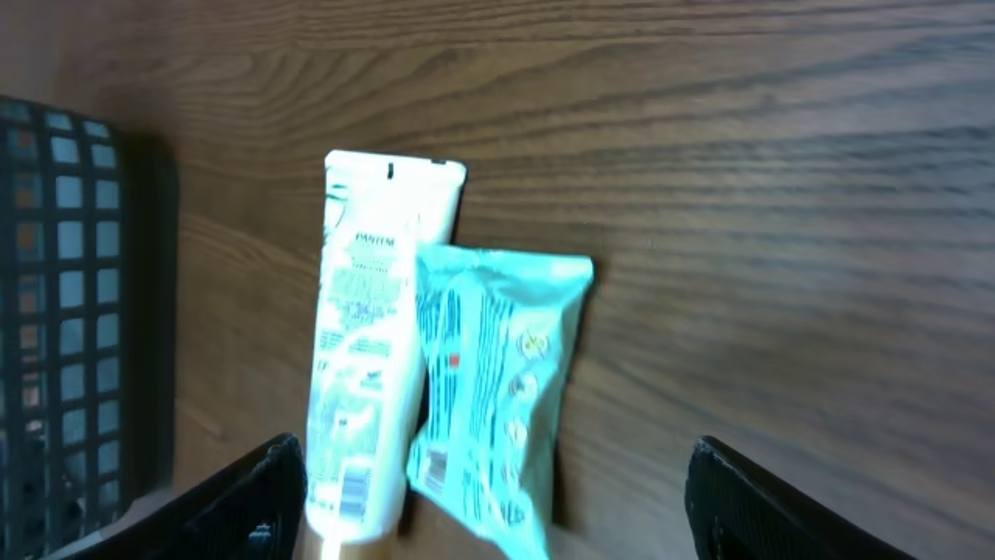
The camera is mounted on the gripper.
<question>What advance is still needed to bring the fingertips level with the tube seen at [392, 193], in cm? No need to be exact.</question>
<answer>Close to 17 cm.</answer>
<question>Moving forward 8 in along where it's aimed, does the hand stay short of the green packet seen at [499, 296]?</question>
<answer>No.</answer>
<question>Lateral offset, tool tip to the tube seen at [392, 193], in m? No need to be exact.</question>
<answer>Something like 0.05 m to the left.</answer>
